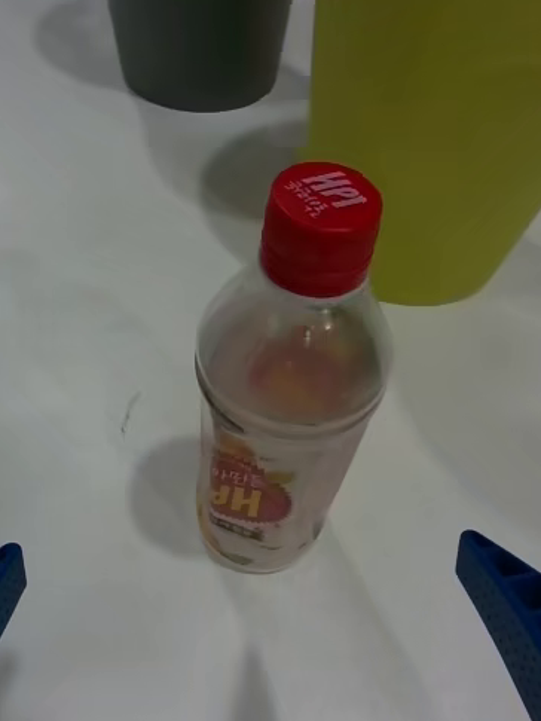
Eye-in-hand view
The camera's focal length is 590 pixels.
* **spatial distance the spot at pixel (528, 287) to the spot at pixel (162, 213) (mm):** 286
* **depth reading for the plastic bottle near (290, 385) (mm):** 176
